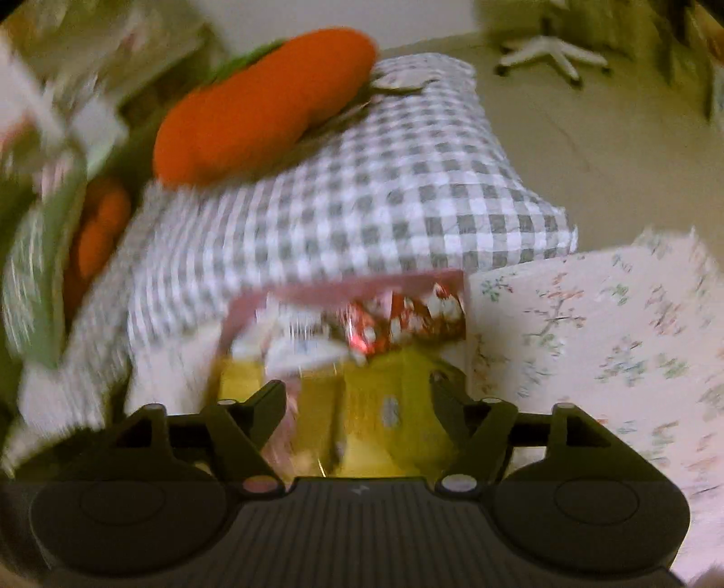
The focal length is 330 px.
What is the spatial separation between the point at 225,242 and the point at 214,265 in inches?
1.19

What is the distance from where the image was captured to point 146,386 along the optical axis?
39.0 cm

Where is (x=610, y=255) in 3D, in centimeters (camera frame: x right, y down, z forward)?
(25.5, -5.2, 26.9)

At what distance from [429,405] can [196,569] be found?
0.647ft

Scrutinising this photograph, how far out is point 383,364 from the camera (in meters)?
0.258

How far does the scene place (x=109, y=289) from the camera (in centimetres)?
46.8

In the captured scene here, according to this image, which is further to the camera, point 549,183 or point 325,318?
point 549,183

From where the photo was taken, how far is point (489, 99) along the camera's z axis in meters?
1.118

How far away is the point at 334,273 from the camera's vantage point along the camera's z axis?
0.339 metres

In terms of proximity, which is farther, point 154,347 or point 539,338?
point 154,347

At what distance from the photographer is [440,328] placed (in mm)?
270

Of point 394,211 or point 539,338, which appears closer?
point 539,338

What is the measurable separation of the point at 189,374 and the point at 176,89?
1.913 metres

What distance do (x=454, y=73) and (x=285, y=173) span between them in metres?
0.417

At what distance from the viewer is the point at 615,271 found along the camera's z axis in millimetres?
259

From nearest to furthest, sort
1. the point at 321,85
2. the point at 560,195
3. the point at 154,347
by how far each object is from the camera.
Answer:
the point at 321,85 → the point at 154,347 → the point at 560,195

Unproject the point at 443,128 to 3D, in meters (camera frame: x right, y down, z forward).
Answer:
(0.104, -0.219, 0.363)

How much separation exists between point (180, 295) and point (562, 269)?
0.435 meters

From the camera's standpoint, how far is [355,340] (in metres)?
0.292

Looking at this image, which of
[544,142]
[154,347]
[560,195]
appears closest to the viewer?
[154,347]

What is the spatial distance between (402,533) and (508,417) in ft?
0.164

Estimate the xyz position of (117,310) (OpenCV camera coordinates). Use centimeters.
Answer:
(-39.5, 0.6, 44.8)

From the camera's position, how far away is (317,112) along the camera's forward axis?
0.344 meters
